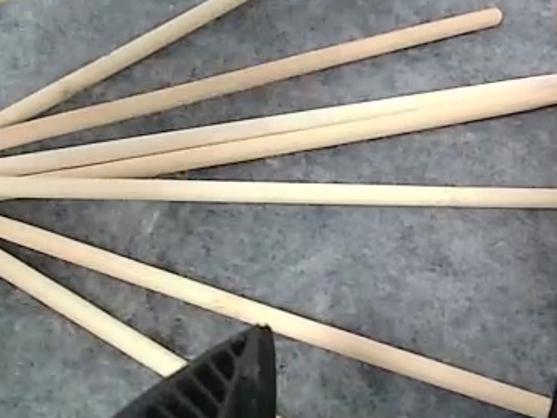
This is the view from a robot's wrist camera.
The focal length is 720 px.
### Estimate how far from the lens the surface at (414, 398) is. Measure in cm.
~16.9 centimeters

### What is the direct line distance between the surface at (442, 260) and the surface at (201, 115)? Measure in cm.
~7.8 centimeters

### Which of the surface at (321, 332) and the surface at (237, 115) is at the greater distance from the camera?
the surface at (237, 115)

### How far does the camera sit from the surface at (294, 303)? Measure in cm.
~18.0 centimeters

